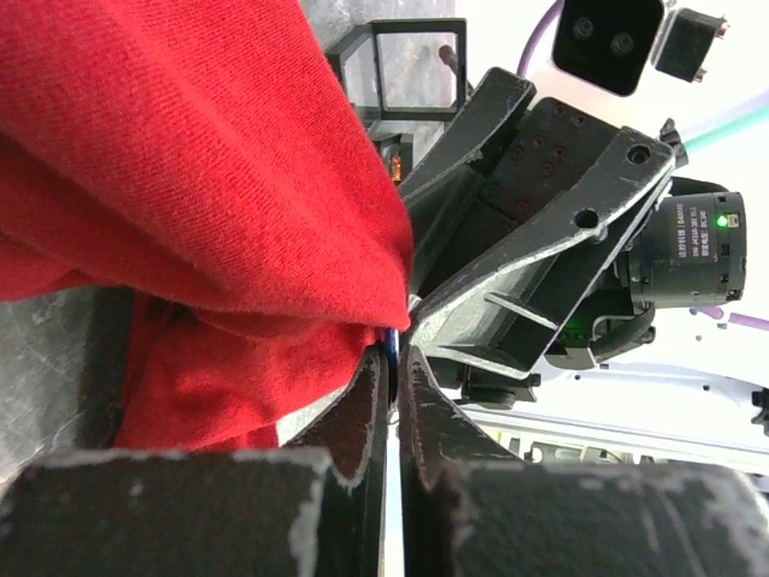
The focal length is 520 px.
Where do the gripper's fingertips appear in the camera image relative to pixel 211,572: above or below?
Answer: above
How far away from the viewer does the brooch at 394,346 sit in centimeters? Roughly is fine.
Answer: about 14 cm
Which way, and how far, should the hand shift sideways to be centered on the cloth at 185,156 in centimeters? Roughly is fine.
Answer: left: 3 cm
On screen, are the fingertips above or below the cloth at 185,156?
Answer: below
